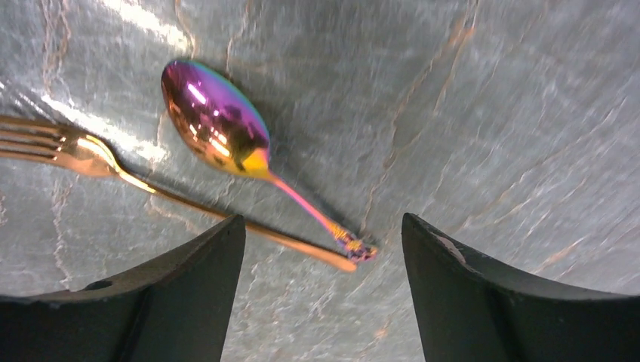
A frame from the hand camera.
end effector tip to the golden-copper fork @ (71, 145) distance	0.113 m.
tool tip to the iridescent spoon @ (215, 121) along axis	0.020 m.
